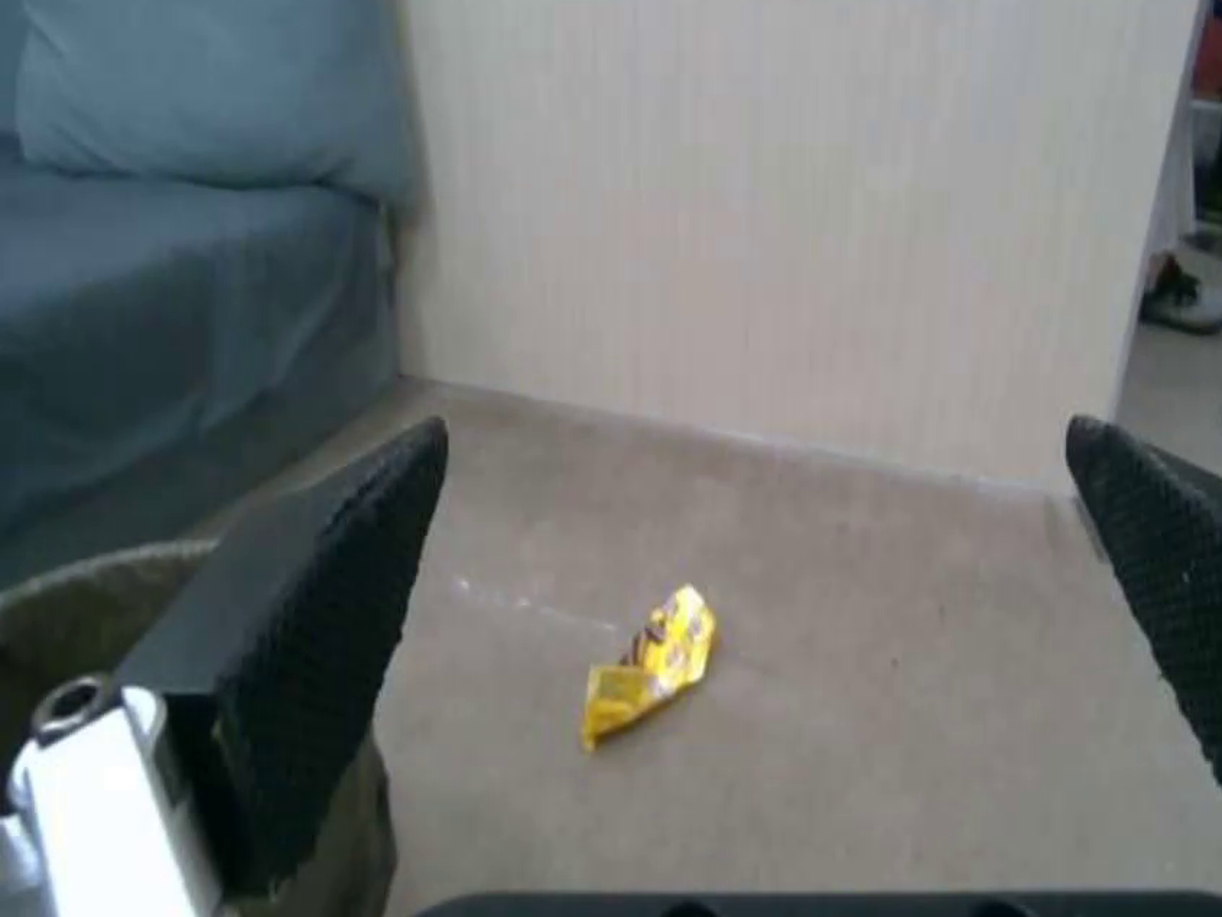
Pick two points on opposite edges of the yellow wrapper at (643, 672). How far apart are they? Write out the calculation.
True span ≈ 18.9 cm
Edges: (584, 723), (713, 614)
Span in pixels = √((713 − 584)² + (723 − 614)²) = 169 px
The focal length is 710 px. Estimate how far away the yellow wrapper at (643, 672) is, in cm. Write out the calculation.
Depth = focal length × true span / span in pixels = 710 × 18.9 / 169 = 79.4 cm
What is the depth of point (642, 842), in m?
0.634
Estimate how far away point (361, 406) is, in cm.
125.6
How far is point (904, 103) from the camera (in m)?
0.981
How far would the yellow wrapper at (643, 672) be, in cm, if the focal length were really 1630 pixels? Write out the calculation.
Depth = focal length × true span / span in pixels = 1630 × 18.9 / 169 = 182.3 cm
